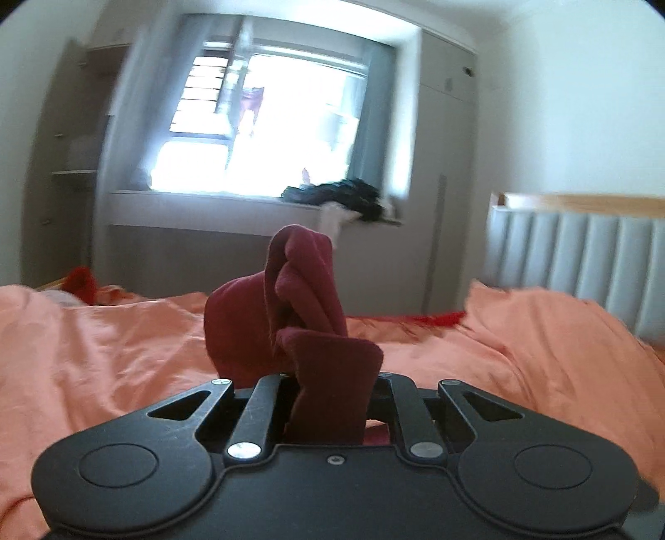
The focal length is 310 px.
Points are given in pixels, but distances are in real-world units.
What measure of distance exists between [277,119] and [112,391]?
8.528 feet

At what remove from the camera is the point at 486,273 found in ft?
5.14

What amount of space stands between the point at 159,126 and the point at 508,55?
8.450 feet

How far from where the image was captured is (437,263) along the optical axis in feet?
6.90

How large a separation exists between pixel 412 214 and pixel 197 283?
161.9cm

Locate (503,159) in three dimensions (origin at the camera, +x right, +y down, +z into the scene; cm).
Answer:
(111.2, -87.3, 177.1)

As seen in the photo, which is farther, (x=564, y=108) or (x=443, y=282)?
(x=443, y=282)

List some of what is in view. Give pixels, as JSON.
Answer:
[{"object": "bunched maroon garment", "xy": [291, 308]}]

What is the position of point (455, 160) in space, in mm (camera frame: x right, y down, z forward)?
(842, -921, 2013)

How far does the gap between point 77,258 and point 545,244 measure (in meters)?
3.00

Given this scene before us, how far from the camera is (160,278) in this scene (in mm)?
2072

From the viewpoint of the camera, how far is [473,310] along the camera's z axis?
934mm

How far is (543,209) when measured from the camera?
1229mm

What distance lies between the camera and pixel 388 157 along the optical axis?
2222 mm

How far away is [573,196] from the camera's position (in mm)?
1060

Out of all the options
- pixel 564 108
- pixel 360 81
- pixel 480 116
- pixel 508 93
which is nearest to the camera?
pixel 564 108

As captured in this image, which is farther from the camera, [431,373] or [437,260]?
[437,260]

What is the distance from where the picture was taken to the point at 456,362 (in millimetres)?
590
